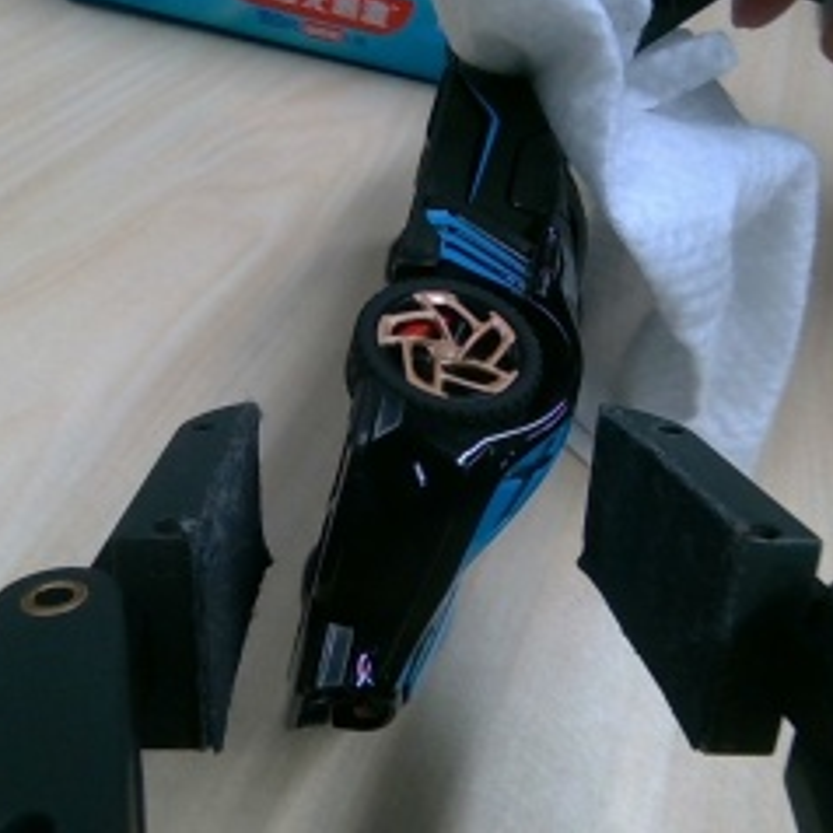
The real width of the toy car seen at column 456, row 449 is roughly 25 mm.
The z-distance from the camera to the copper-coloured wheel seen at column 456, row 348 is 83 mm.
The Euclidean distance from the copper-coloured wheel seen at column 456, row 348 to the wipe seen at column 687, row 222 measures 62 mm.
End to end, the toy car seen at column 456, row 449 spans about 91 mm.
